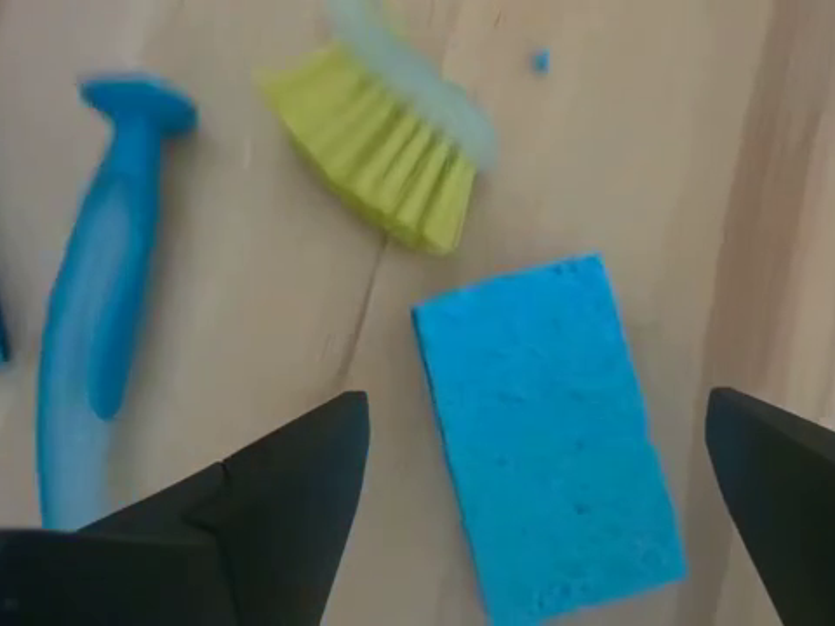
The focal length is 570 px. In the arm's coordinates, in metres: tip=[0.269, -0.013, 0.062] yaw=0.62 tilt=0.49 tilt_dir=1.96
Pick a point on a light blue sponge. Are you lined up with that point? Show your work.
Light blue sponge: pixel (548, 435)
Going straight down, the gripper lands at: (500, 402)
Gap right in the image ≈ 0.015 m
Gap up in the image ≈ -0.010 m
Image right, in the arm's axes = (cos(yaw), sin(yaw)) = (cos(0.62), sin(0.62)) = (0.814, 0.581)
Image up, in the arm's axes = (-sin(yaw), cos(yaw)) = (-0.581, 0.814)
Move = gap right × image right + gap up × image up = 0.015 × (0.814, 0.581) + (-0.010) × (-0.581, 0.814) = (0.018, 0.001) m
New position = tip + move = (0.269, -0.013) + (0.018, 0.001) = (0.287, -0.012) m
Distance to move = √(0.018² + 0.001²) = 0.018 m
Lined up (within 0.02 m)? 0.018 < 0.02, so yes
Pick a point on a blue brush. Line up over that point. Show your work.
Blue brush: pixel (103, 313)
Going straight down, the gripper lands at: (500, 402)
Gap right in the image ≈ -0.109 m
Gap up in the image ≈ 0.024 m
Image right, in the arm's axes = (cos(yaw), sin(yaw)) = (cos(0.62), sin(0.62)) = (0.814, 0.581)
Image up, in the arm's axes = (-sin(yaw), cos(yaw)) = (-0.581, 0.814)
Move = gap right × image right + gap up × image up = -0.109 × (0.814, 0.581) + 0.024 × (-0.581, 0.814) = (-0.103, -0.044) m
New position = tip + move = (0.269, -0.013) + (-0.103, -0.044) = (0.166, -0.057) m
Distance to move = √((-0.103)² + (-0.044)²) = 0.112 m
Lined up before the move (within 0.02 m)? 0.112 ≥ 0.02, so no
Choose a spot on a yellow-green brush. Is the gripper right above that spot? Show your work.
Yellow-green brush: pixel (388, 150)
Going straight down, the gripper lands at: (500, 402)
Gap right in the image ≈ -0.033 m
Gap up in the image ≈ 0.069 m
Image right, in the arm's axes = (cos(yaw), sin(yaw)) = (cos(0.62), sin(0.62)) = (0.814, 0.581)
Image up, in the arm's axes = (-sin(yaw), cos(yaw)) = (-0.581, 0.814)
Move = gap right × image right + gap up × image up = -0.033 × (0.814, 0.581) + 0.069 × (-0.581, 0.814) = (-0.067, 0.037) m
New position = tip + move = (0.269, -0.013) + (-0.067, 0.037) = (0.202, 0.024) m
Distance to move = √((-0.067)² + 0.037²) = 0.077 m
Lined up (within 0.02 m)? 0.077 ≥ 0.02, so no
